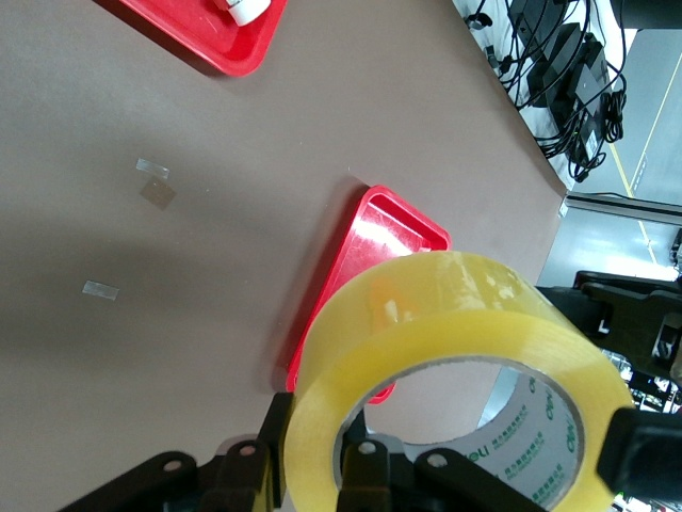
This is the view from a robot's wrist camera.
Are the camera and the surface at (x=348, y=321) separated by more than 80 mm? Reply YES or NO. YES.
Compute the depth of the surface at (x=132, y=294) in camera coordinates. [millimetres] 437 mm.
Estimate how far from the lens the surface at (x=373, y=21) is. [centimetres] Roughly 55.5 cm.
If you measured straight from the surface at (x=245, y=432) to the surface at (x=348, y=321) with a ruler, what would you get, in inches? ~21.2 in
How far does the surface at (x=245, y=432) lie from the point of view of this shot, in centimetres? 59.8 cm from the camera.
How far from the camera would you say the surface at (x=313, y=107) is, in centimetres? Around 52.8 cm.
